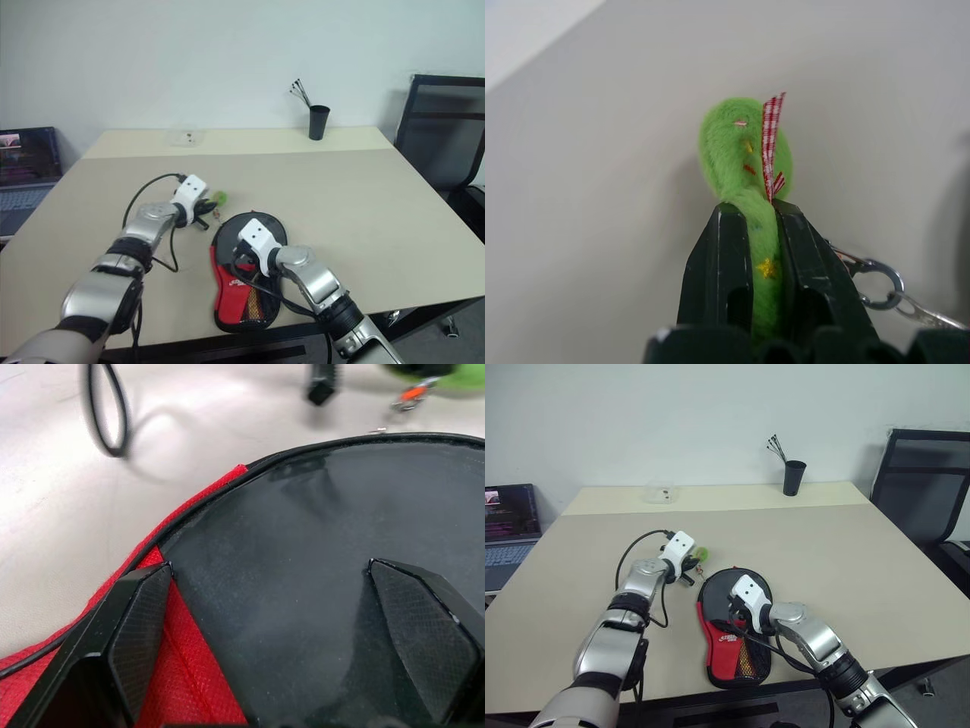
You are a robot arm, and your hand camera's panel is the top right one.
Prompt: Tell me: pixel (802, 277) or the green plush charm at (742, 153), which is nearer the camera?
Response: pixel (802, 277)

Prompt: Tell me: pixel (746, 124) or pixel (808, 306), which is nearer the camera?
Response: pixel (808, 306)

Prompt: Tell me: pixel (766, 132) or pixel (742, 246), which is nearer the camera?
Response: pixel (742, 246)

